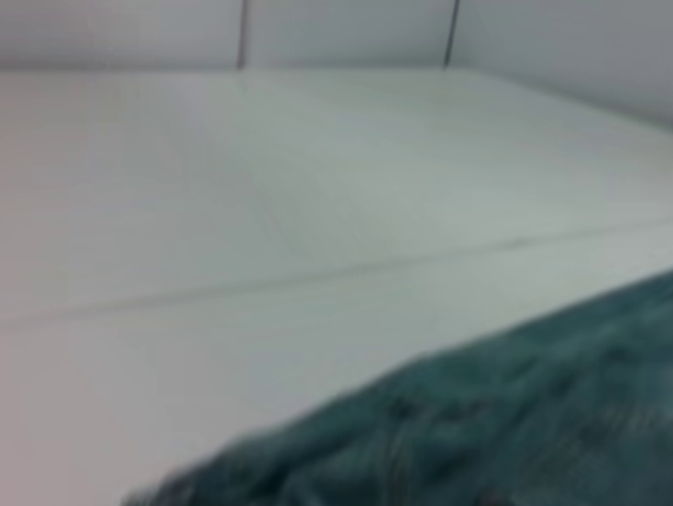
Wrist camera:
> What distance separates the spot at pixel (x=3, y=434) from the camera in cm? Roughly is fine.
Estimated at 34 centimetres.
> The spot at pixel (x=631, y=126) is how far from the camera in cm? Roughly is fine.
That's 105 centimetres.
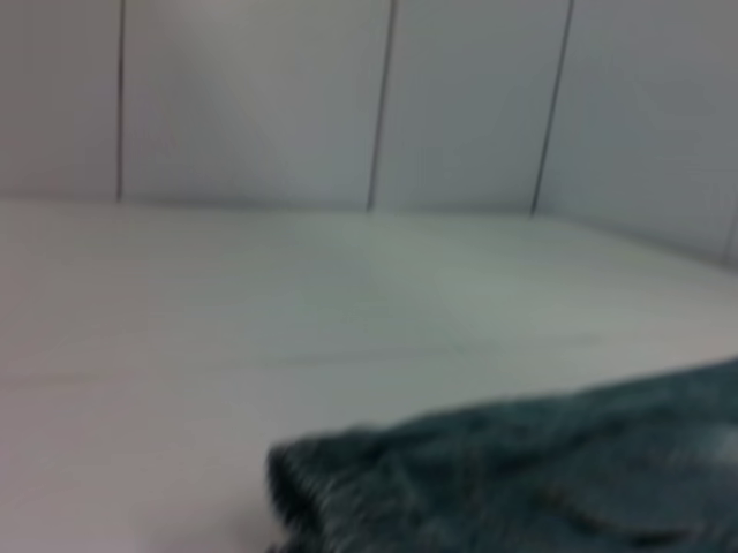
> What distance separates the denim @ (x=542, y=474) from the camera in cm? Roughly is fine.
Estimated at 36 centimetres.
> The spot at pixel (x=390, y=173) is how far from the camera in cm? Roughly is fine.
That's 114 centimetres.
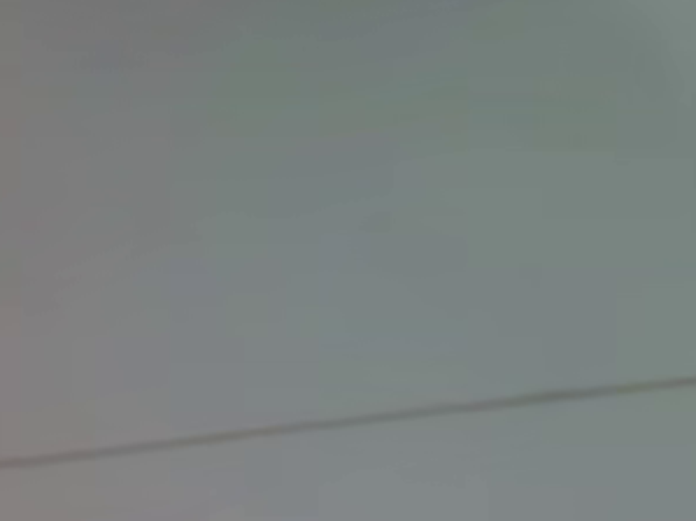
> What distance separates the spot at pixel (x=217, y=222) from the camera in cm? Roughly is fine.
Estimated at 48 centimetres.
> The spot at pixel (x=224, y=475) is how far from the camera in cm? Roughly is fine.
That's 36 centimetres.
